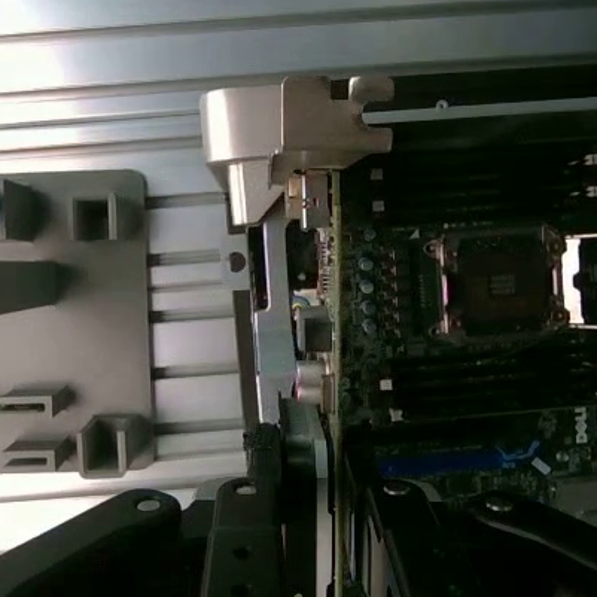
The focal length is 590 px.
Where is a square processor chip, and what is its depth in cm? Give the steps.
Position in the image: (502, 282)
Edge pixels: (442, 287), (562, 278)
Size in the image = √((562 - 442)² + (287 - 278)²) = 120 px
Physical size ≈ 8.0 cm
Distance from the camera = focal length × physical size / size in the image = 590 × 8.0 / 120 = 39.3 cm
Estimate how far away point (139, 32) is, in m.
0.403
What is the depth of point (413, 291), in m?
0.391
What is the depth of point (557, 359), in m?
0.392
